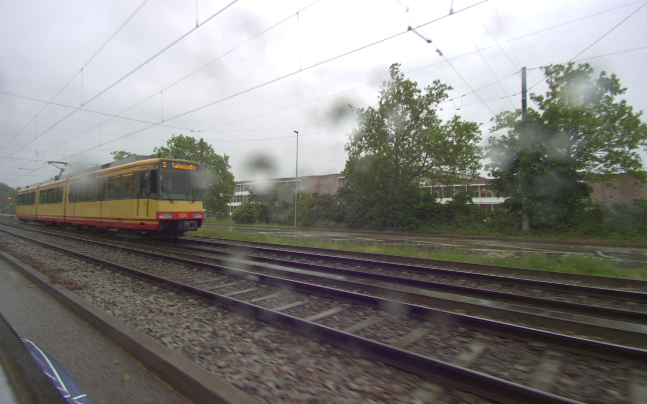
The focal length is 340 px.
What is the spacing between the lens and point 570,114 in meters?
20.2

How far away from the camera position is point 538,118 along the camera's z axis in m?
23.0

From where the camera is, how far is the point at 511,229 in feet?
79.0

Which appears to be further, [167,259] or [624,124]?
[624,124]

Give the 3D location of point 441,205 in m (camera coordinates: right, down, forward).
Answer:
(10.09, 0.34, 27.49)

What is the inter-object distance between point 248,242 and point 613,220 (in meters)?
24.9

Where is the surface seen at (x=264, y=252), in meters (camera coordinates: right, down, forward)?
(-1.87, 1.74, 11.67)

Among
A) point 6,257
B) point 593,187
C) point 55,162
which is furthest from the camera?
point 55,162

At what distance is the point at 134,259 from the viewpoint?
10.4 m

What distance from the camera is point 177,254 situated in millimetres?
10629

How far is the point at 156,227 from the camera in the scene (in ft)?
42.4

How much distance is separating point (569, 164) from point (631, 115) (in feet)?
21.2

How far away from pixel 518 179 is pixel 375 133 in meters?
10.7

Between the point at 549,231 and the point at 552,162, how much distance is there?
15.0 feet

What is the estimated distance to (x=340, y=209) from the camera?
34415 mm

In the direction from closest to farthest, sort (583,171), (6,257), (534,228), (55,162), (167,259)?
1. (6,257)
2. (167,259)
3. (583,171)
4. (534,228)
5. (55,162)

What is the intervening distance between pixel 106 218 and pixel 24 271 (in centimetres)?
979

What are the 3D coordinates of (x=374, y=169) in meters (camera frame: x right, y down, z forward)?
(4.36, -2.38, 26.33)

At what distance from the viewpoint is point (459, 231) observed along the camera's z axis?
25.8 m

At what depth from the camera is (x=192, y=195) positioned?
15.0m

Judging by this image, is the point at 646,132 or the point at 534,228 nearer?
the point at 646,132

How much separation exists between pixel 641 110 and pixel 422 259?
20.1 metres
